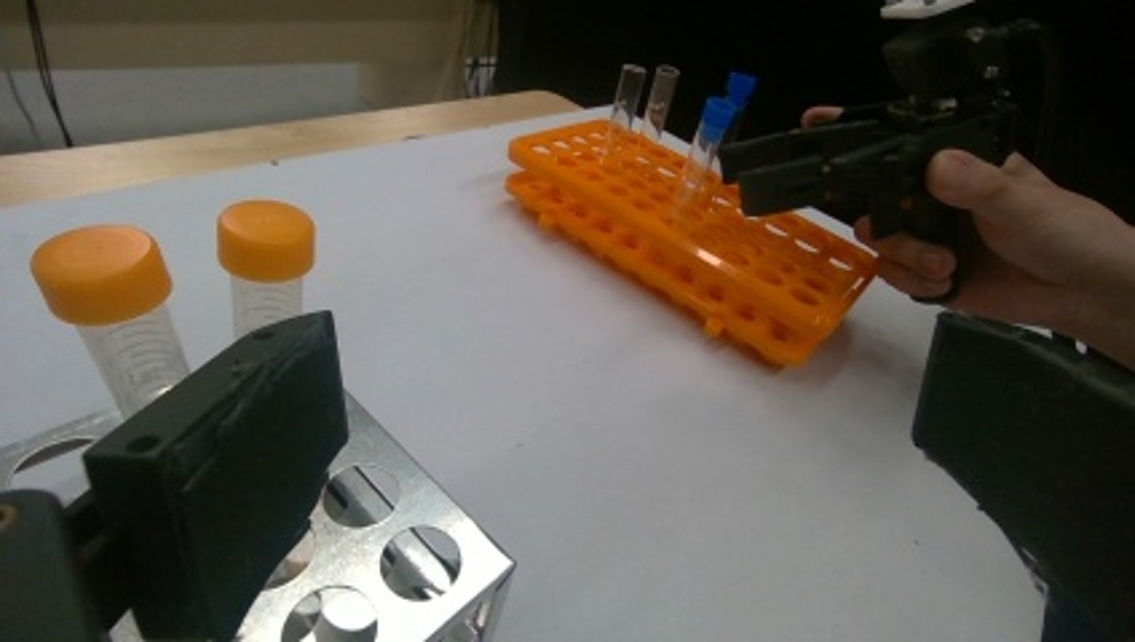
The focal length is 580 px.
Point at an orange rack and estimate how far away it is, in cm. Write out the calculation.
Position in the image: (766, 274)
Opposite edges: (510, 150), (841, 319)
Apparent size = sqrt((841 - 510)^2 + (319 - 150)^2) = 372 px
Actual size ≈ 23.8 cm
Distance = focal length * actual size / apparent size = 580 * 23.8 / 372 = 37.1 cm
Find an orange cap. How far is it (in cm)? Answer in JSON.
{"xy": [100, 274], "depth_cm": 11.1}
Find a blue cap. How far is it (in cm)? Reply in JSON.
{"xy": [742, 84], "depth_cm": 35.9}
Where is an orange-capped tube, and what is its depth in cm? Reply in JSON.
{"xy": [266, 231], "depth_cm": 13.3}
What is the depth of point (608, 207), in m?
0.367
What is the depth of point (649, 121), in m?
0.410
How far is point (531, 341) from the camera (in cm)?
32.1
